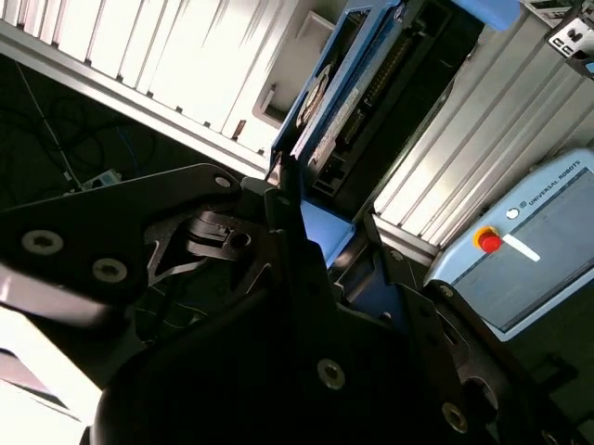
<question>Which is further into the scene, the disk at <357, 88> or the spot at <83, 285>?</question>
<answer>The disk at <357, 88></answer>
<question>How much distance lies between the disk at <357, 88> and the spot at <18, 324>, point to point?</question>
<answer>~4.4 in</answer>
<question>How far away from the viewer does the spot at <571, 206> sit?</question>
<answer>~20.5 in</answer>
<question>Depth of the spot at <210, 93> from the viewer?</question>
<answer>~18.3 in</answer>
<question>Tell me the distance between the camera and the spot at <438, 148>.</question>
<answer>~20.1 in</answer>
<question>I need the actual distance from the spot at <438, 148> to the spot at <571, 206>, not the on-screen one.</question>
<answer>~8.4 in</answer>
